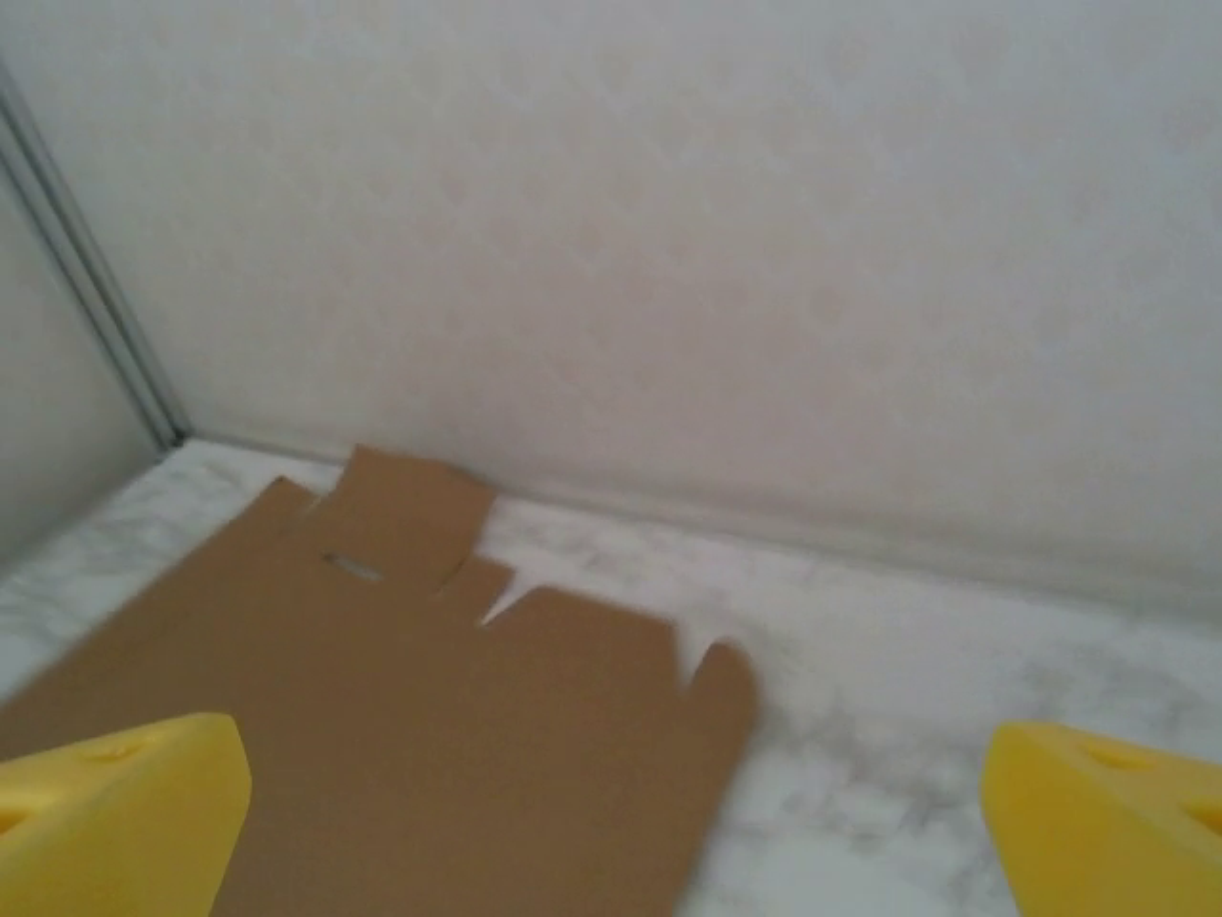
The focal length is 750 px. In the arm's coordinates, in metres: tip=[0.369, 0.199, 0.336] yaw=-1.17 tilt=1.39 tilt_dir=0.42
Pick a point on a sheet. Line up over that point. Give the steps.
Sheet: at (384, 709)
Going straight down, the gripper lands: below the picture
Offset right in the picture ≈ -0.184 m
Offset up in the picture ≈ 0.254 m
Picture right, in the arm's axes = (cos(yaw), sin(yaw)) = (cos(-1.17), sin(-1.17)) = (0.390, -0.921)
Picture up, in the arm's axes = (-sin(yaw), cos(yaw)) = (0.921, 0.390)
Move = offset right · picture right + offset up · picture up = -0.184 · (0.390, -0.921) + 0.254 · (0.921, 0.390) = (0.162, 0.269) m
Target = tip + move = (0.369, 0.199) + (0.162, 0.269) = (0.531, 0.468) m
Length of the move = √(0.162² + 0.269²) = 0.314 m
Already lined up (within 0.02 m)? 0.314 ≥ 0.02, so no
